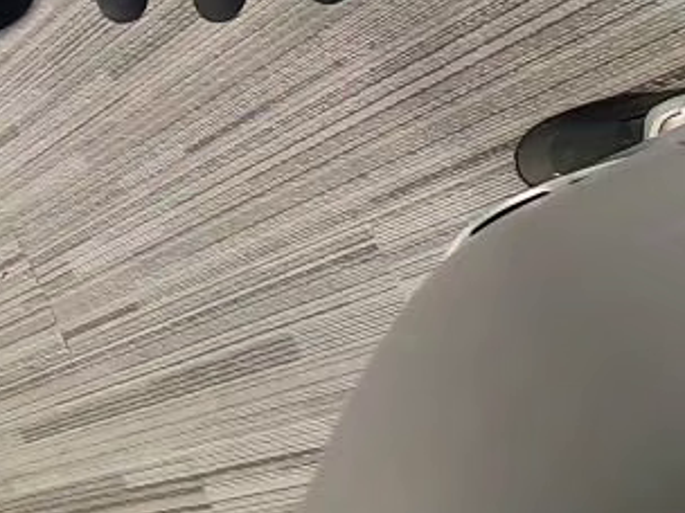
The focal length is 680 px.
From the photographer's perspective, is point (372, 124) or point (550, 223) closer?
point (550, 223)

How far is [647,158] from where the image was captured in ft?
0.31

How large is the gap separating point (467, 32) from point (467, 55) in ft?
0.06

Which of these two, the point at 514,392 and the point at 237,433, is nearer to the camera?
the point at 514,392

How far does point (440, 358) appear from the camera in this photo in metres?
0.08

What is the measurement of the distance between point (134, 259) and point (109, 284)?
0.05 metres

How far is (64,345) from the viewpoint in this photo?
82.1cm

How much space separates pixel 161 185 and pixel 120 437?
0.34 m

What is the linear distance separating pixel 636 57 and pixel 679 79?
0.105 feet

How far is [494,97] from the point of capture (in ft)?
1.91

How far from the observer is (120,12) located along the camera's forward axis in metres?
0.18

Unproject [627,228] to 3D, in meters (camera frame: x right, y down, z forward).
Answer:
(0.030, -0.004, 0.083)

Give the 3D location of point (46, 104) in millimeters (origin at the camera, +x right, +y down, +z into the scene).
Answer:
(-341, -176, 733)

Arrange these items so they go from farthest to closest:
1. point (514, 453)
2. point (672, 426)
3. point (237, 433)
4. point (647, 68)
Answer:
point (237, 433) → point (647, 68) → point (672, 426) → point (514, 453)

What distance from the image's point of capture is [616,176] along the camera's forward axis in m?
0.09

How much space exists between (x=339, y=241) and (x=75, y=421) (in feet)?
1.46

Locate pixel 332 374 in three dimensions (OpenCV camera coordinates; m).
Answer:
(-0.013, 0.118, 0.724)

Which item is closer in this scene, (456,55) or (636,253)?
(636,253)

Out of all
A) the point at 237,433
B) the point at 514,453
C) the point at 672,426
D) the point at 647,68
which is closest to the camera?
the point at 514,453

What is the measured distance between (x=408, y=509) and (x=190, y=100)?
2.156ft

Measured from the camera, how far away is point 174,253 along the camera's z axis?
0.74 meters

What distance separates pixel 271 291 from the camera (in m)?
0.71

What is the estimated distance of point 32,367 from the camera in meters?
0.85
